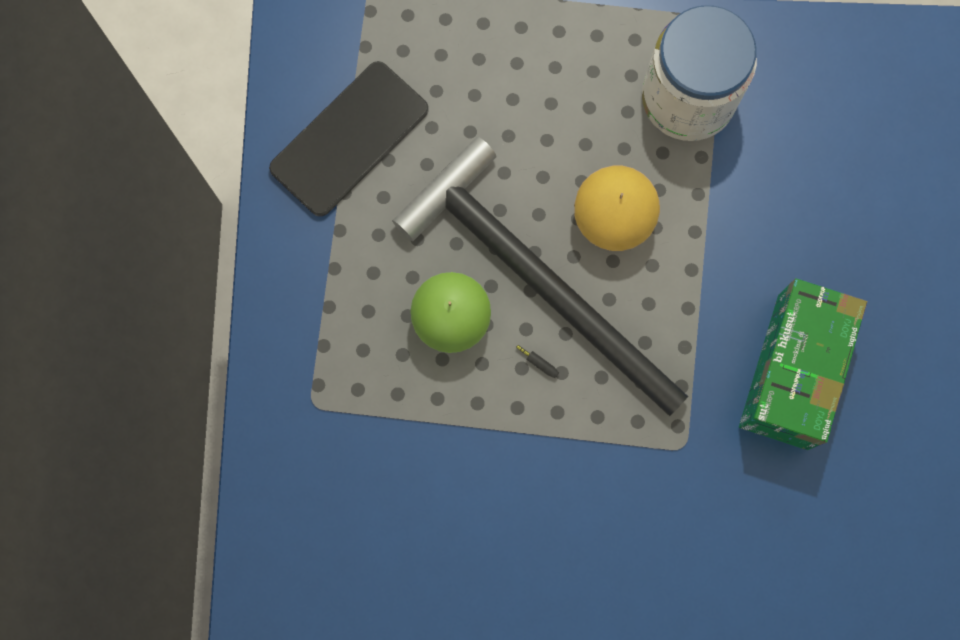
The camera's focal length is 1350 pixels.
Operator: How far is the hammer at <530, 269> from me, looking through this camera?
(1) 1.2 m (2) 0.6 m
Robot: (1)
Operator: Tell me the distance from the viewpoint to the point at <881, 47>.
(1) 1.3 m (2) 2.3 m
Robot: (1)
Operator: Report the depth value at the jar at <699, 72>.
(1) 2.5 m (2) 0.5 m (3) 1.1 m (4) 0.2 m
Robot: (3)
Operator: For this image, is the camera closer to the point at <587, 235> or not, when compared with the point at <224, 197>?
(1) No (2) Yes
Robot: (2)
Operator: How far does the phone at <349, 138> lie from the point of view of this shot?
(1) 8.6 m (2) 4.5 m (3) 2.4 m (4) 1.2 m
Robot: (4)
